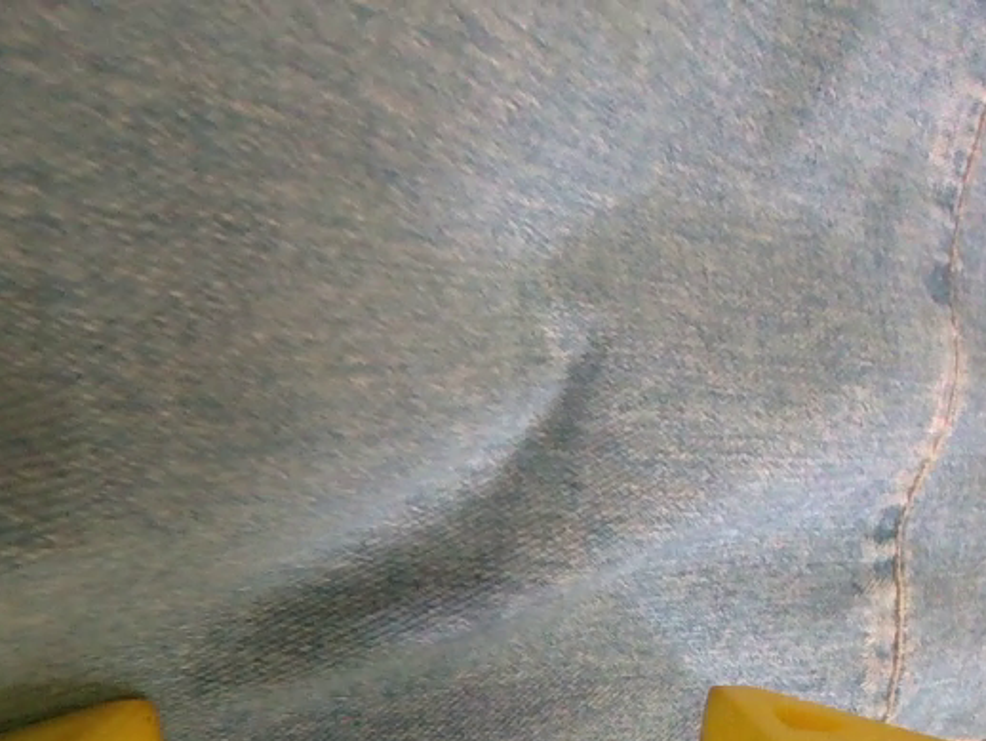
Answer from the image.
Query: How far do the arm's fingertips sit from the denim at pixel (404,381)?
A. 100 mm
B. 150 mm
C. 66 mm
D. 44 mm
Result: D.
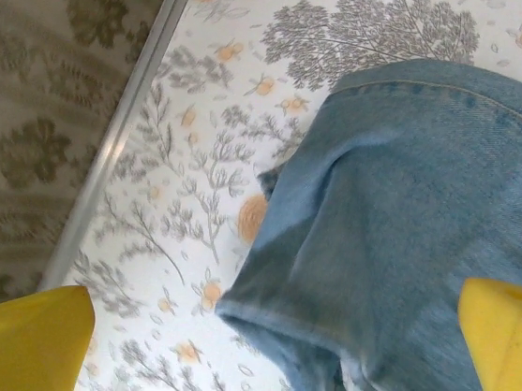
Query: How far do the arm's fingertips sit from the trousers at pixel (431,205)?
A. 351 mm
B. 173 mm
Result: B.
